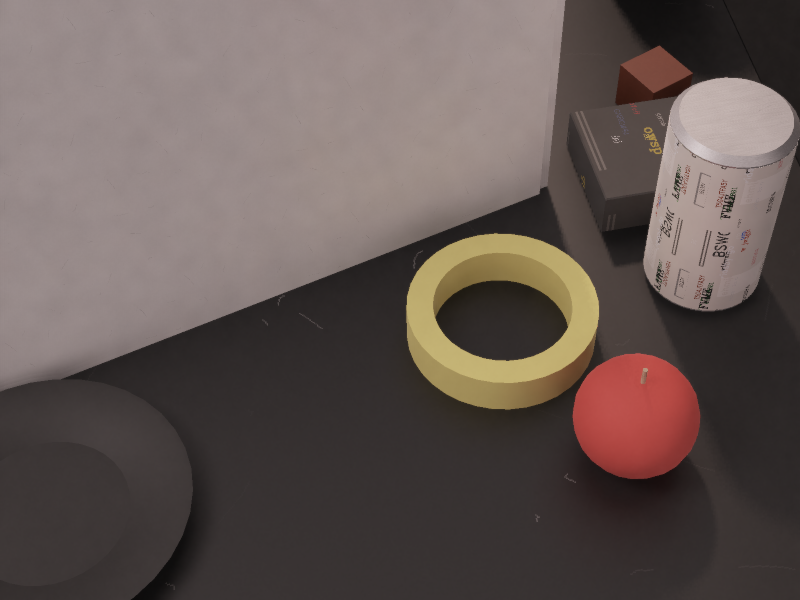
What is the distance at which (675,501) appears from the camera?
28.05 inches

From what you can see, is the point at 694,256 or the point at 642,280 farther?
the point at 642,280

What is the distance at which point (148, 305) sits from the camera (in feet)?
2.485

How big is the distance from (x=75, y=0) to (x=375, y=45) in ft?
0.529

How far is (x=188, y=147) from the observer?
0.689 m

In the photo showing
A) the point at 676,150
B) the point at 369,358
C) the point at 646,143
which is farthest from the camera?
the point at 646,143

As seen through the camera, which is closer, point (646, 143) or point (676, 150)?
point (676, 150)

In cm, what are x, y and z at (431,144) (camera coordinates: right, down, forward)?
(1.7, -8.6, 77.2)

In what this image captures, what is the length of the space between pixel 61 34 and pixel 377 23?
0.523ft

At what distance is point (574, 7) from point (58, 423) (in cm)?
45.8

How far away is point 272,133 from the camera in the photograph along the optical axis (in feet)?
2.325

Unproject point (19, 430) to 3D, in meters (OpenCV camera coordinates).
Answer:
(-0.199, 0.068, 0.735)

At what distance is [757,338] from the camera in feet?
2.552

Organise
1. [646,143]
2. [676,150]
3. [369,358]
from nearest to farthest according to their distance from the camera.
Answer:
[676,150] < [369,358] < [646,143]

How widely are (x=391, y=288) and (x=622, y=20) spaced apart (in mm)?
282

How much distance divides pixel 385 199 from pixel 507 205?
0.303 feet

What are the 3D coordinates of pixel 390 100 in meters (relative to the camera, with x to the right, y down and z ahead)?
(-0.005, -0.104, 0.732)

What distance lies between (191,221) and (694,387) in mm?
283

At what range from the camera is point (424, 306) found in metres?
0.765

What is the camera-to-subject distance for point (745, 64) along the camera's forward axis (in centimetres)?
92.2

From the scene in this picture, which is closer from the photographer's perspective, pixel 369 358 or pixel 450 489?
pixel 450 489

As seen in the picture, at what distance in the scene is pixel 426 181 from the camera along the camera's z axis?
79.2 centimetres

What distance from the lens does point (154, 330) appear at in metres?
0.774
